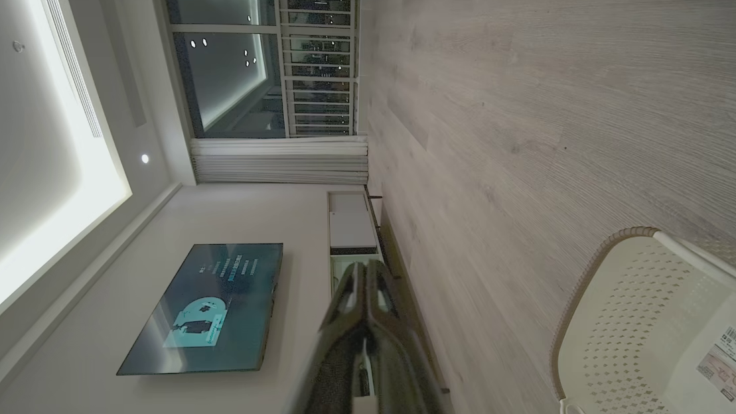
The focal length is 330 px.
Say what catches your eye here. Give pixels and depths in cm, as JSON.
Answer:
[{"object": "wall-mounted television", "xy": [205, 308], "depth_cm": 202.3}, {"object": "low cabinet", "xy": [351, 221], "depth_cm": 254.5}]

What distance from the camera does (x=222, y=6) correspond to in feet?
12.879

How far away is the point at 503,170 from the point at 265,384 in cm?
156.5

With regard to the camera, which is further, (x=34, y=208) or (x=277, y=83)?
(x=277, y=83)

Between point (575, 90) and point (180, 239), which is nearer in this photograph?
point (575, 90)

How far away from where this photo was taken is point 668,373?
1.504ft

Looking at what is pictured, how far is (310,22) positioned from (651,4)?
3986mm

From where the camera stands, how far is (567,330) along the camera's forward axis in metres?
0.488

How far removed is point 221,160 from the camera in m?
4.017

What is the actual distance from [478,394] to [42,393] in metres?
2.142

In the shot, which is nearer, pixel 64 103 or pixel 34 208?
pixel 34 208

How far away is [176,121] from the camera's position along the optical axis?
3.864 metres

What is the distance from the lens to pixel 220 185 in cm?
407.7

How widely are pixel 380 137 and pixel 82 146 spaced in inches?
108.15

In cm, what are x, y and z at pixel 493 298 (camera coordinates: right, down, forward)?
(39.2, 28.9, 102.9)

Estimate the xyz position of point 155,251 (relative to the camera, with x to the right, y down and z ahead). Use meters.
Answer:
(-1.812, 0.380, 2.776)

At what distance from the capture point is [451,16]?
1.330m

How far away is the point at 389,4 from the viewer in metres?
2.615
